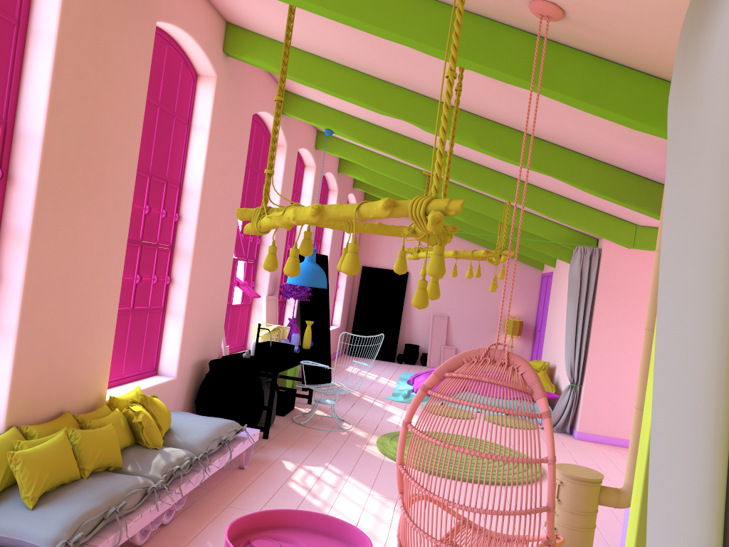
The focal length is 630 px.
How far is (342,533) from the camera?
162 inches

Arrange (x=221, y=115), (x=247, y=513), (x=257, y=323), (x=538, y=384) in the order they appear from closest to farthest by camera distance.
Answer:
(x=538, y=384)
(x=247, y=513)
(x=221, y=115)
(x=257, y=323)

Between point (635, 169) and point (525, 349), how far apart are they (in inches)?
400

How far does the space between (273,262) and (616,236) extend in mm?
4833

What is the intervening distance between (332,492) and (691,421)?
4504mm

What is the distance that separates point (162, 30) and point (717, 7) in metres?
4.82

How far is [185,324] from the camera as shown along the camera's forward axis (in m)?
6.01

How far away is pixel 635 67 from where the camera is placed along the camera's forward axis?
3.53 m

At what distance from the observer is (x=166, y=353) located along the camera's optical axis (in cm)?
600

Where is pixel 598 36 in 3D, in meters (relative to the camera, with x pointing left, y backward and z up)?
(-1.24, -3.36, 1.30)

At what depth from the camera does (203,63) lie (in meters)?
5.83

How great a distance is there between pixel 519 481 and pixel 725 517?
17.7 ft

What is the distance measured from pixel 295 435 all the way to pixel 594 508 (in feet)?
12.9

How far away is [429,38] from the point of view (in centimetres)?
371

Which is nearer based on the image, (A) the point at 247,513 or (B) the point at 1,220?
(B) the point at 1,220

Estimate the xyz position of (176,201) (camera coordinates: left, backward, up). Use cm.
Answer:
(177, -595, 75)

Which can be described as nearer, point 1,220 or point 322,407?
point 1,220

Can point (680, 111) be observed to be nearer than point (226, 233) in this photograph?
Yes

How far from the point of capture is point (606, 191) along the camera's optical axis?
5506 mm

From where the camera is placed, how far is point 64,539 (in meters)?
3.09

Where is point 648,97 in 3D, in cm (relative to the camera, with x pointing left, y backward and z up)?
(-159, -354, 103)

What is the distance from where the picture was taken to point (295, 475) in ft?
19.1

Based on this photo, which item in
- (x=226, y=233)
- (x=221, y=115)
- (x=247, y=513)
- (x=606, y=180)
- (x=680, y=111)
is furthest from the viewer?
(x=226, y=233)
